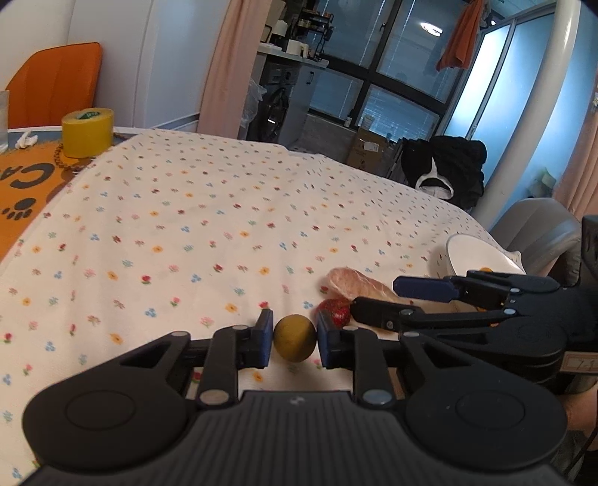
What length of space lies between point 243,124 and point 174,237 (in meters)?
1.328

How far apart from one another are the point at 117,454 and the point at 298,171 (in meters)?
0.375

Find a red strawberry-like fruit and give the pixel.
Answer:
[335,314]

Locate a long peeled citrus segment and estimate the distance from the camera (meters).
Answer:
(355, 284), 0.202 meters

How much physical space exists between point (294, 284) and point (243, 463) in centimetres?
17.8

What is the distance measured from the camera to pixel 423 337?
92 mm

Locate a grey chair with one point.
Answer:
(535, 228)

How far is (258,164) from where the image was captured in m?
0.373

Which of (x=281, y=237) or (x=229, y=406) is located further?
(x=281, y=237)

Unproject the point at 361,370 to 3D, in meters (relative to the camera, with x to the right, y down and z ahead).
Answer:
(0.018, 0.033, 0.071)

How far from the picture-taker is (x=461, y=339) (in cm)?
10.9

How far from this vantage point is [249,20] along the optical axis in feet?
2.692

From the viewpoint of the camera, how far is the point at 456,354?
7.3 centimetres

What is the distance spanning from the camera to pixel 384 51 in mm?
2047

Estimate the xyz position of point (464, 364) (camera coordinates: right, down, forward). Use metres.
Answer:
(0.050, 0.034, 0.067)

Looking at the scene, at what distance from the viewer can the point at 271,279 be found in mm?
212

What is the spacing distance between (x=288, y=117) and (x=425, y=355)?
228.5 centimetres

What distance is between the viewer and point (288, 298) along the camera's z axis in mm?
203

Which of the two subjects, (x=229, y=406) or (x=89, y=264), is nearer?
(x=229, y=406)

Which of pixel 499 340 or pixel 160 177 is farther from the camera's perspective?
pixel 160 177

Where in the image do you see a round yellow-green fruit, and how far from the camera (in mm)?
[294,342], 127 mm
